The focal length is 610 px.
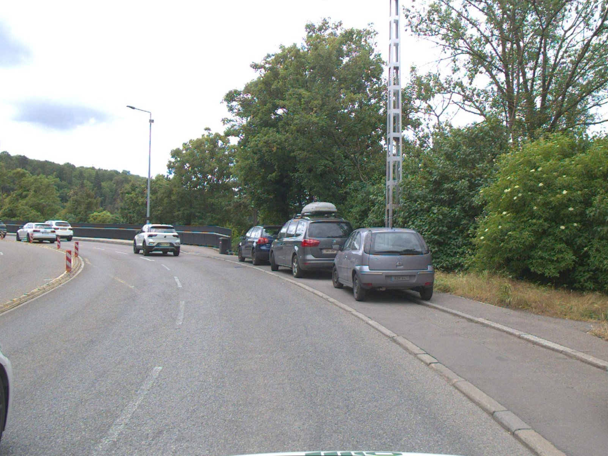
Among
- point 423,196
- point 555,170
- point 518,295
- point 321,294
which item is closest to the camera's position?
point 518,295

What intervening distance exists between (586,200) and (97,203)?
62.5m

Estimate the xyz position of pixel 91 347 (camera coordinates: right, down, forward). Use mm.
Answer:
(-2772, 1488, 8117)

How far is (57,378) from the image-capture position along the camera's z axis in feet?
21.0

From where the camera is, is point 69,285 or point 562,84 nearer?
point 69,285

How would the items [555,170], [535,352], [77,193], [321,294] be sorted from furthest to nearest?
[77,193], [321,294], [555,170], [535,352]

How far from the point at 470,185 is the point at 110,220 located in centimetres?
4848

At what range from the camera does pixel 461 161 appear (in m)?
15.8

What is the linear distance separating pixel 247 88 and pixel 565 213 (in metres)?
16.4

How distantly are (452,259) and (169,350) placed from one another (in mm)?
8904

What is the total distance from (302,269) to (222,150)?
34.3m

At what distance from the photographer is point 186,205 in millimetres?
53881

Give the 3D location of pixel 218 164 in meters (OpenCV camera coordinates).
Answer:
(-7.10, -5.03, 51.34)

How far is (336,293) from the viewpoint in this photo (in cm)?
1357

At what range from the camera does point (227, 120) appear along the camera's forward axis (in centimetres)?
2983

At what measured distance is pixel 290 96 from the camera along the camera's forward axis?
2034 cm

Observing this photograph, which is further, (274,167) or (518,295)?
(274,167)

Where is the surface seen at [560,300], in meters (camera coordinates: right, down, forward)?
(4.80, 1.30, 11.36)

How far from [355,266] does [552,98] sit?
45.0 feet

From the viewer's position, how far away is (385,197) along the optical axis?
17.7m

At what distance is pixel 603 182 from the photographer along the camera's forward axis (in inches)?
476

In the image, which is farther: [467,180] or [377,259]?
[467,180]

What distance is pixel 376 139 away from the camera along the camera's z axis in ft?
78.5
